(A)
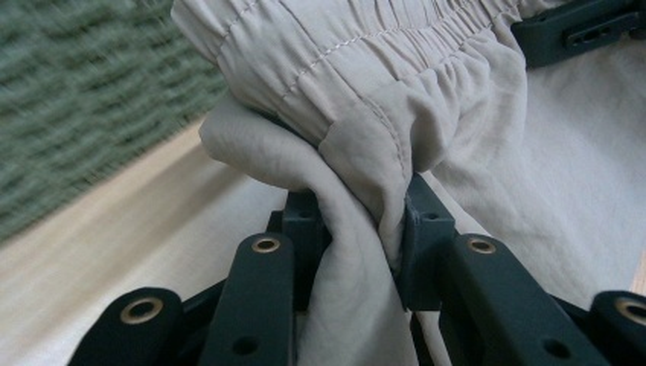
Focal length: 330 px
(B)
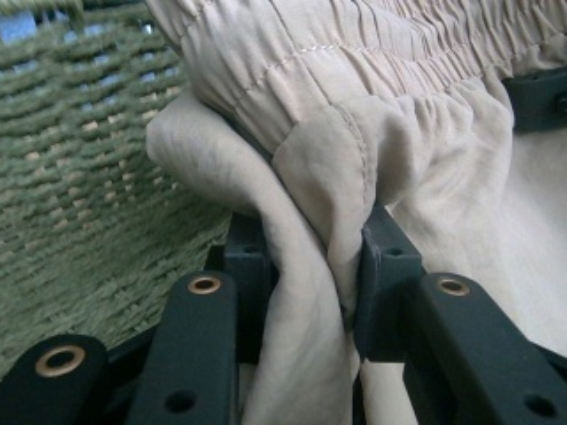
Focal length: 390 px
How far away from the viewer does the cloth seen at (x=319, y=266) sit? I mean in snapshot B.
roughly 3 inches
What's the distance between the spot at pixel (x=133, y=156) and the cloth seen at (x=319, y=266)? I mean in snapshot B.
roughly 5 inches
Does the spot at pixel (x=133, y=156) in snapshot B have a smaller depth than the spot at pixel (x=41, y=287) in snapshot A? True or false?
false
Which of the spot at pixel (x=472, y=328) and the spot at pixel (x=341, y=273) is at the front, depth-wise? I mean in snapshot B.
the spot at pixel (x=472, y=328)
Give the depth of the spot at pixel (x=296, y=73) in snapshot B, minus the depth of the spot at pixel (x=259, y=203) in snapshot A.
-3 inches
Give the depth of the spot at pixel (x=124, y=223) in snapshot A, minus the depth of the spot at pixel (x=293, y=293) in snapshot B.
3 inches
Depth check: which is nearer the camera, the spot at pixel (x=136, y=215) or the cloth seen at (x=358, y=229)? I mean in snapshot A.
the cloth seen at (x=358, y=229)
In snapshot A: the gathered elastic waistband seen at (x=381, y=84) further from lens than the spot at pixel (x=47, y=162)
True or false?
false
